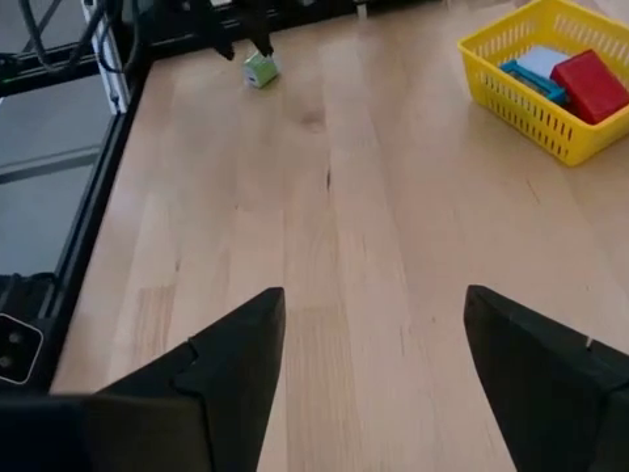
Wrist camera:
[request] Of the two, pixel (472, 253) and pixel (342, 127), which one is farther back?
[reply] pixel (342, 127)
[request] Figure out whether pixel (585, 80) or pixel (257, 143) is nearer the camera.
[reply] pixel (585, 80)
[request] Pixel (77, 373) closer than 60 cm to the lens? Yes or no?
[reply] yes
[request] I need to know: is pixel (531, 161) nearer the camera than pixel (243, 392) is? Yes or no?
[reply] no
